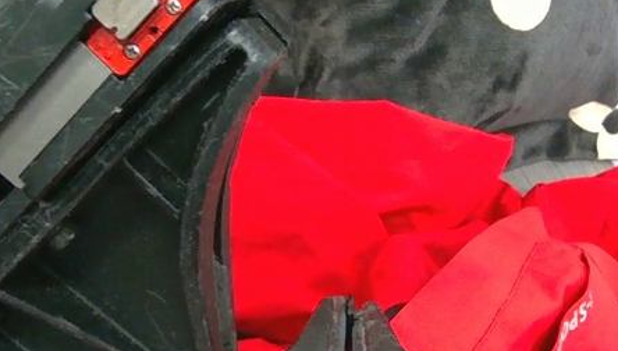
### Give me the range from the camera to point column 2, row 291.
About 12.9 centimeters.

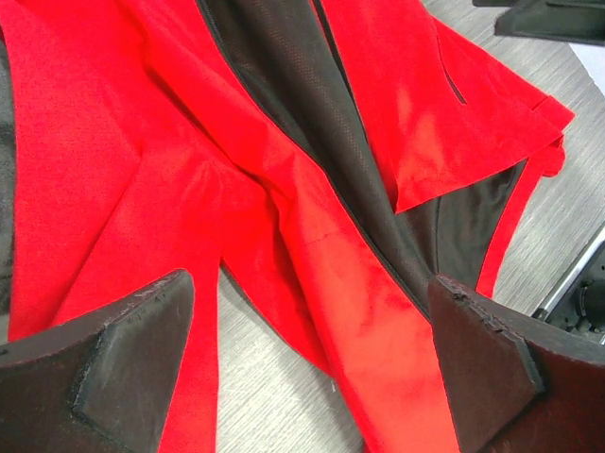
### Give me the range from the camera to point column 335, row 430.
About 37.6 centimeters.

